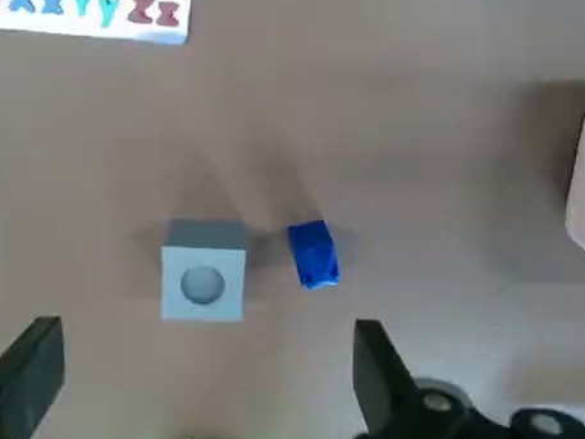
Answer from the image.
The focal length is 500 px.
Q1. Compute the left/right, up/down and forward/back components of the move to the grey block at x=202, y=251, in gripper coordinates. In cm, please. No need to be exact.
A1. 4 to the left; 9 down; 37 forward

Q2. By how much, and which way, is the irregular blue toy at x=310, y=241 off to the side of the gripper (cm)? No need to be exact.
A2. 8 to the right

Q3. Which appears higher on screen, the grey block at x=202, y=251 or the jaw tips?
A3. the grey block at x=202, y=251

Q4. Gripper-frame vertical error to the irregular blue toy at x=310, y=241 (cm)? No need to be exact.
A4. 9 down

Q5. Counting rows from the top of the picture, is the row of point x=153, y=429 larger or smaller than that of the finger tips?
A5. larger

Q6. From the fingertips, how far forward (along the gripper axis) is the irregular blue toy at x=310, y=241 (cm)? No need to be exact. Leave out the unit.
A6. 41

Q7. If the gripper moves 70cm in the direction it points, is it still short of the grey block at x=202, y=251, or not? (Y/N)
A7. N

